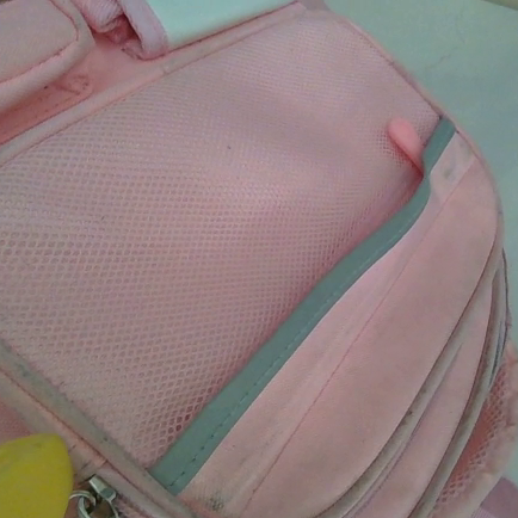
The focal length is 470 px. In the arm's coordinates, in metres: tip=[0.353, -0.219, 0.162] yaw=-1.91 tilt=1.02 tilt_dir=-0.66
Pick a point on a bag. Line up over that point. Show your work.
Bag: pixel (210, 259)
Going straight down, the gripper lands at: (237, 476)
Offset right in the picture ~ -0.013 m
Offset up in the picture ~ 0.063 m
Picture right, in the arm's axes = (cos(yaw), sin(yaw)) = (cos(-1.91), sin(-1.91)) = (-0.333, -0.943)
Picture up, in the arm's axes = (-sin(yaw), cos(yaw)) = (0.943, -0.333)
Move = offset right * picture right + offset up * picture up = -0.013 * (-0.333, -0.943) + 0.063 * (0.943, -0.333) = (0.064, -0.009) m
Target = tip + move = (0.353, -0.219) + (0.064, -0.009) = (0.417, -0.228) m
Distance to move = sqrt(0.064**2 + (-0.009)**2) = 0.065 m
Lined up before moving (within 0.02 m)? 0.065 >= 0.02, so no
